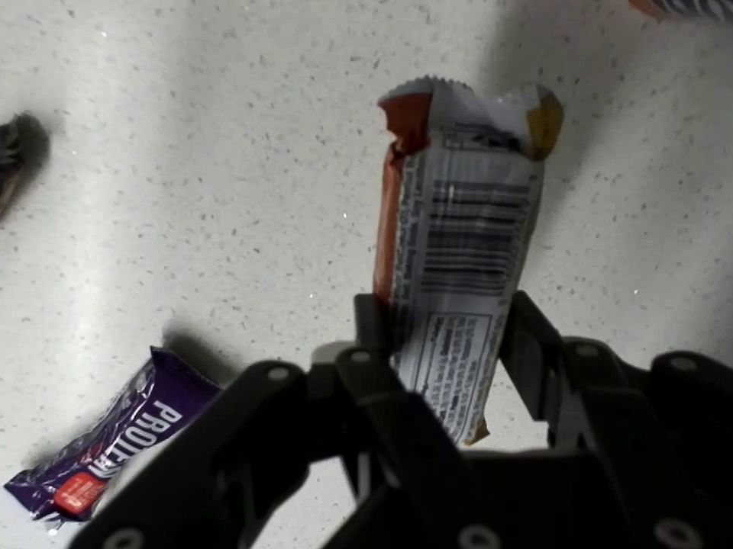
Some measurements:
> How far apart, point to point, are the spot at pixel column 513, row 146 and the spot at pixel column 312, row 91?
[A] 2.3 in
[B] 6.7 in
[C] 3.3 in
[D] 4.7 in
D
> What's the spatial distance between the spot at pixel column 492, row 91 and the spot at pixel column 166, row 422?
[A] 8.5 in
[B] 5.3 in
A
> How long would a straight line from the spot at pixel column 624, row 258 to the spot at pixel column 702, row 88 be?
[A] 4.6 in
[B] 3.1 in
B
> How far does the spot at pixel column 440, row 258 lie from the point of view of this shot?
[A] 18.0 in
[B] 3.1 in
[C] 5.6 in
[D] 10.1 in
C
